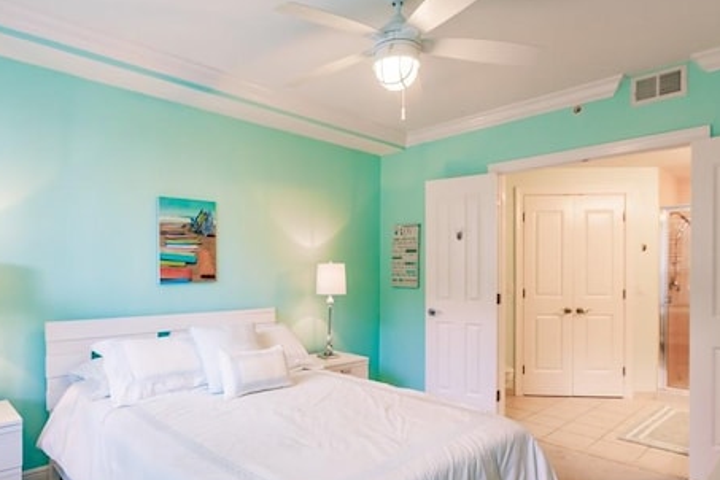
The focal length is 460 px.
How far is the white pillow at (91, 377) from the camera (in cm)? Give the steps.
Edge pixels: (69, 374), (105, 374)
Physical size: about 20.2 cm
Apparent size = 105 - 69 = 36 px
Depth = focal length * physical size / apparent size = 460 * 20.2 / 36 = 258.1 cm
